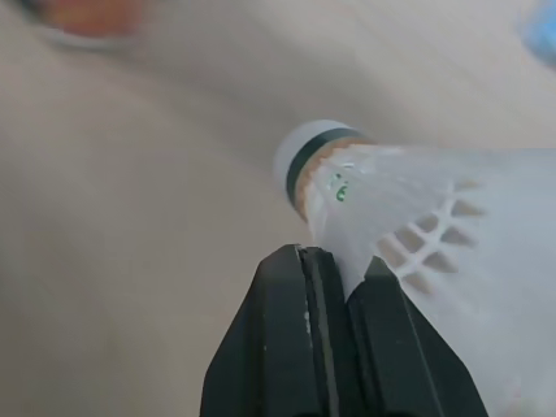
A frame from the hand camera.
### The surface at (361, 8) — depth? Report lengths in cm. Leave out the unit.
37.1

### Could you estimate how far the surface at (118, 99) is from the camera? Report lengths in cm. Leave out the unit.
23.0

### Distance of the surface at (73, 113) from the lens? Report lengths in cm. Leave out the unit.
21.6

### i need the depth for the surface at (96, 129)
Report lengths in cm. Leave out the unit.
21.4

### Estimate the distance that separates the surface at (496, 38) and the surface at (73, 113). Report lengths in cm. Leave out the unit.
34.9

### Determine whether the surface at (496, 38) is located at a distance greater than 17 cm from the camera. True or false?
True

